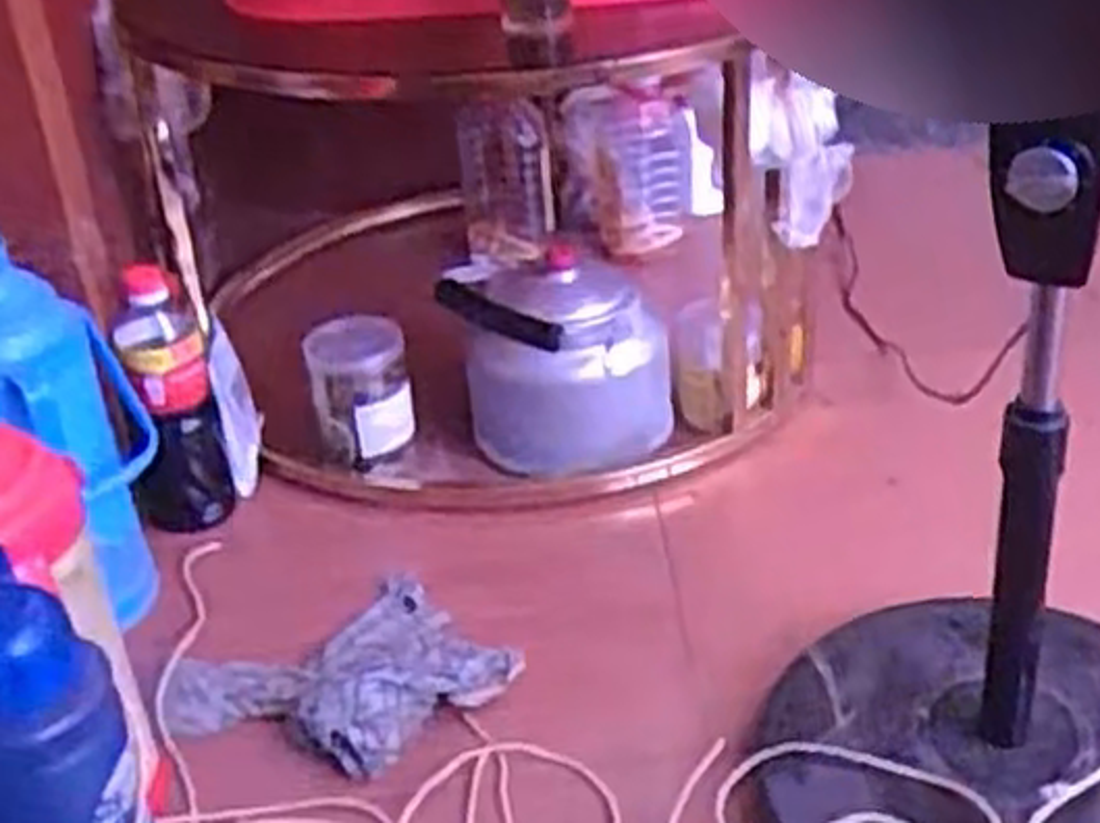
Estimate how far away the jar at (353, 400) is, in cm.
145.7
